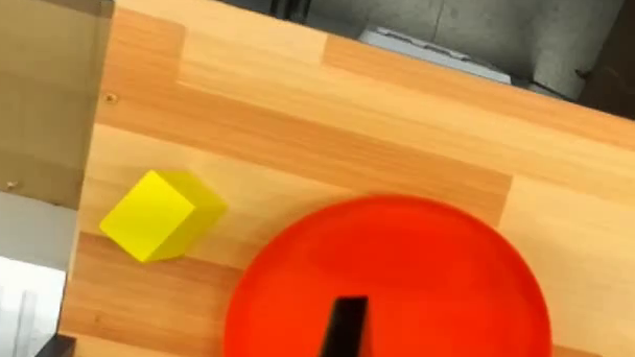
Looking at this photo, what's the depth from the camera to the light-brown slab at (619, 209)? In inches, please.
16.3 inches

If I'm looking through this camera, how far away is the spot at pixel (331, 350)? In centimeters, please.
13.1 centimeters

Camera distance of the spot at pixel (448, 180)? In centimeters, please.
41.8 centimeters

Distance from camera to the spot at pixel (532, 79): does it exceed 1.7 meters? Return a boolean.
False

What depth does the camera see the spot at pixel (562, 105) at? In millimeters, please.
404 millimeters

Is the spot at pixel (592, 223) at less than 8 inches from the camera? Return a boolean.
False

